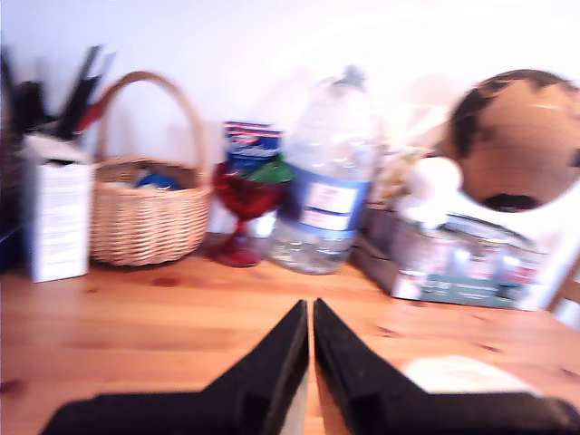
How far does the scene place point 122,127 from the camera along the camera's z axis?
2.233 ft

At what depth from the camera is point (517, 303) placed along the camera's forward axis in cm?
77.9

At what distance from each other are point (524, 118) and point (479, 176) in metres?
0.11

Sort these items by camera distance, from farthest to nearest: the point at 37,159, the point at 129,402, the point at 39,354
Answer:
the point at 37,159, the point at 39,354, the point at 129,402

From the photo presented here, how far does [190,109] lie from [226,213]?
0.21 m

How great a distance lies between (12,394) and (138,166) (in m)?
0.41

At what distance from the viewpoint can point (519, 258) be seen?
29.28 inches

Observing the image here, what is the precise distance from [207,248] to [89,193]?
0.24 metres

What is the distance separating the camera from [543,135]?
2.102ft

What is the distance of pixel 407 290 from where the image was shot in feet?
2.29

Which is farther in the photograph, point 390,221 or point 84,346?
point 390,221

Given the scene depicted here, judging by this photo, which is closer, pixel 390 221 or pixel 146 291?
pixel 146 291

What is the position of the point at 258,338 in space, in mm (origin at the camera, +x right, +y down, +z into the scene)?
(-50, 136, 495)

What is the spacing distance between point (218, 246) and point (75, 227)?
10.05 inches

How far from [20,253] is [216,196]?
0.912 feet

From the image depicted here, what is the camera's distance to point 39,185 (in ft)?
1.51

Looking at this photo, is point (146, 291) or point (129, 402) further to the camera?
point (146, 291)

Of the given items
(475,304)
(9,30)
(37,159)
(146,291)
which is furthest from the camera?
(475,304)

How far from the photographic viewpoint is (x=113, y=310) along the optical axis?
47.8cm

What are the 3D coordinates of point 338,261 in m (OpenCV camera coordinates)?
(0.069, 0.064, 0.732)

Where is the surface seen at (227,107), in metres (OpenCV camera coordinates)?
(-0.124, -0.203, 0.704)

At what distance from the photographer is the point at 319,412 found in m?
0.40

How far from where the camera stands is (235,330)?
49.8 centimetres
